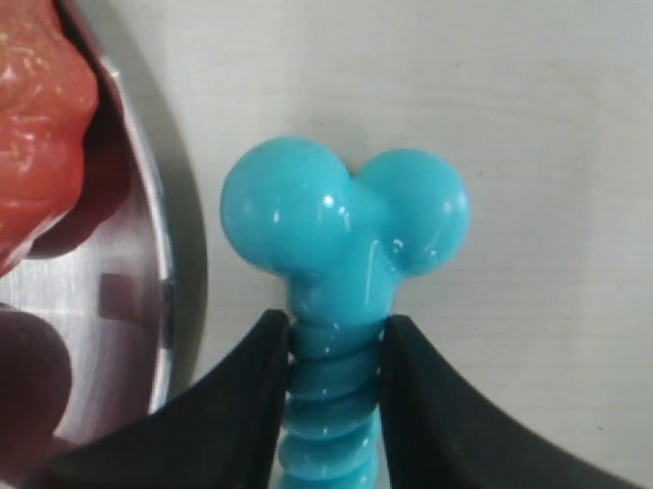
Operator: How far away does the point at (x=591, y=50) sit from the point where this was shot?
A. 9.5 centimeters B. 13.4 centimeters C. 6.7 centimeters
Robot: B
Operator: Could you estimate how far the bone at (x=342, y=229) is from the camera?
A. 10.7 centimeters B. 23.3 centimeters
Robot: A
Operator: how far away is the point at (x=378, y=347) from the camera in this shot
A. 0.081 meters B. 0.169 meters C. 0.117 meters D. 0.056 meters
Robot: C
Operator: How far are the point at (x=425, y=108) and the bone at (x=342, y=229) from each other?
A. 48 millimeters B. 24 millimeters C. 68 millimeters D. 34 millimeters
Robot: A
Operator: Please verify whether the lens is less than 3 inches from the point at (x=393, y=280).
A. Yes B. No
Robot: B
